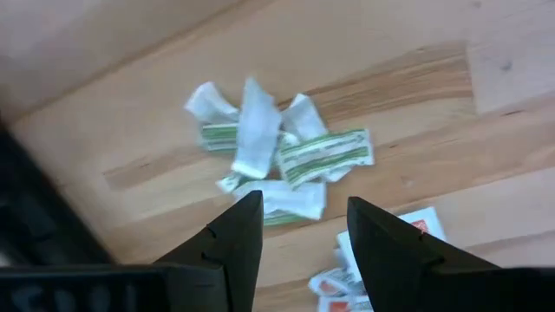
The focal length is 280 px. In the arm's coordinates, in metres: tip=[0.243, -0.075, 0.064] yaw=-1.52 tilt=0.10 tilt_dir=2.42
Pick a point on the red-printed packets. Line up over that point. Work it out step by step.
Red-printed packets: pixel (333, 284)
Where the gripper would land: (304, 150)
Gap right in the image ≈ 0.024 m
Gap up in the image ≈ -0.100 m
Image right, in the arm's axes = (cos(yaw), sin(yaw)) = (cos(-1.52), sin(-1.52)) = (0.051, -0.999)
Image up, in the arm's axes = (-sin(yaw), cos(yaw)) = (0.999, 0.051)
Move = gap right × image right + gap up × image up = 0.024 × (0.051, -0.999) + (-0.100) × (0.999, 0.051) = (-0.099, -0.029) m
Target = tip + move = (0.243, -0.075) + (-0.099, -0.029) = (0.144, -0.104) m
Distance to move = √((-0.099)² + (-0.029)²) = 0.103 m
Lined up already (within 0.02 m)? 0.103 ≥ 0.02, so no
